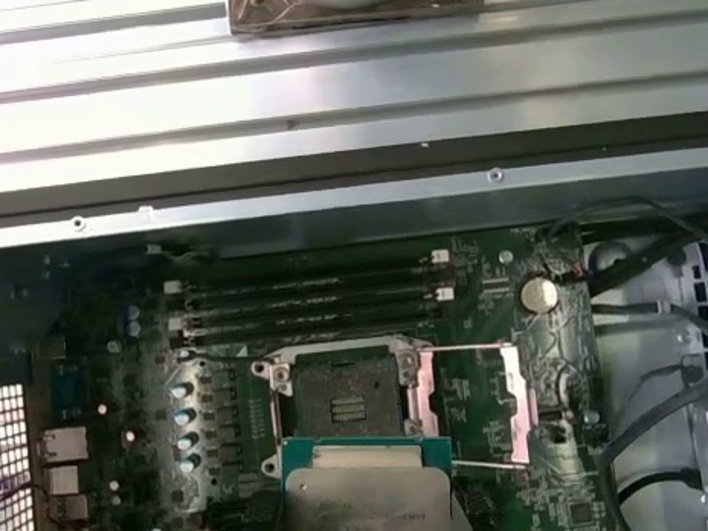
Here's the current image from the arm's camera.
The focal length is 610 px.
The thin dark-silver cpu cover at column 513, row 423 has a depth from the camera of 295 millimeters.
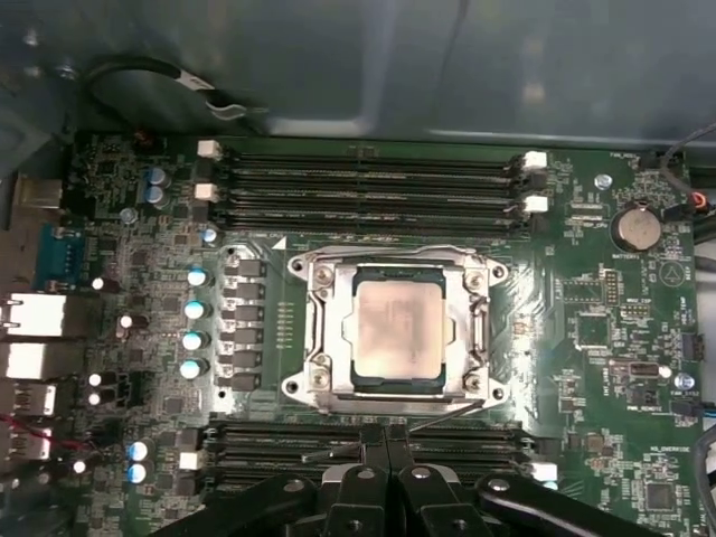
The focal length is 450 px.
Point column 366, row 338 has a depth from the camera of 197 millimeters.
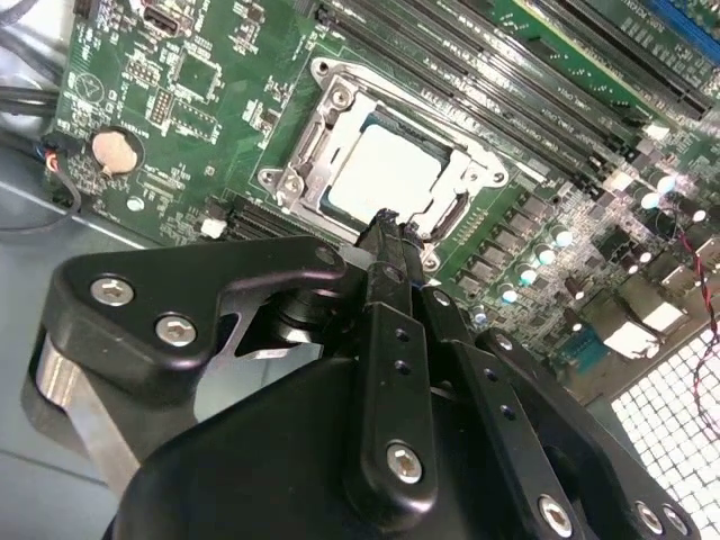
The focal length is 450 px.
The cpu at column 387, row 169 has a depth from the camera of 200 millimeters.
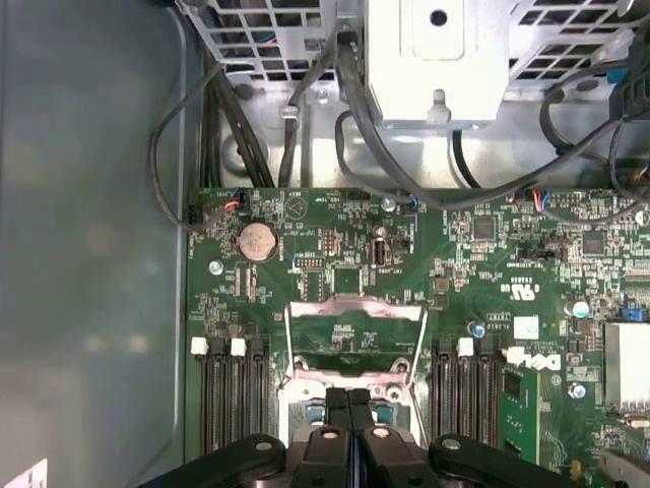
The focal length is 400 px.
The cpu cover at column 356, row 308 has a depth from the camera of 218 millimeters.
